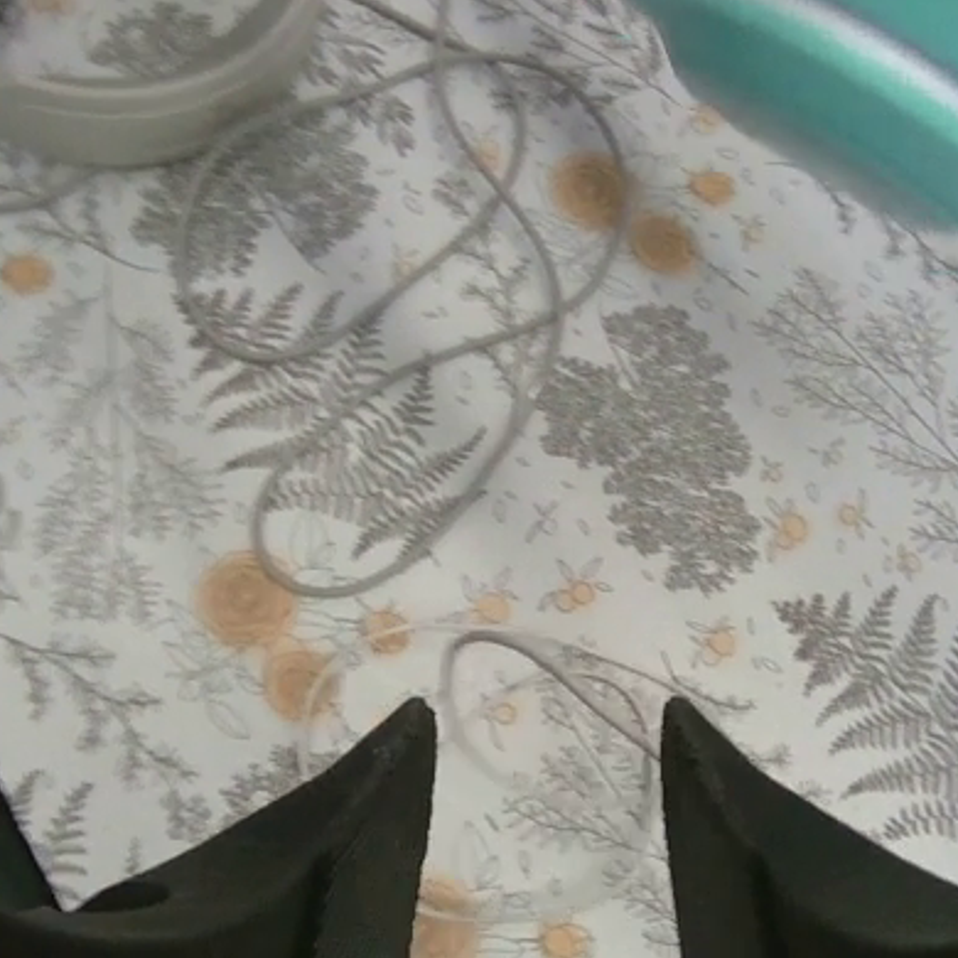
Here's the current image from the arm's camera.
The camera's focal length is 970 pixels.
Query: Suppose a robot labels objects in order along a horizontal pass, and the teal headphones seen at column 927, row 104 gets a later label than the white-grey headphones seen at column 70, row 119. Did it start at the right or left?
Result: left
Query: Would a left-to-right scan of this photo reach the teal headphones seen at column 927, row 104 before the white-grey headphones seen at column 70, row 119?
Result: no
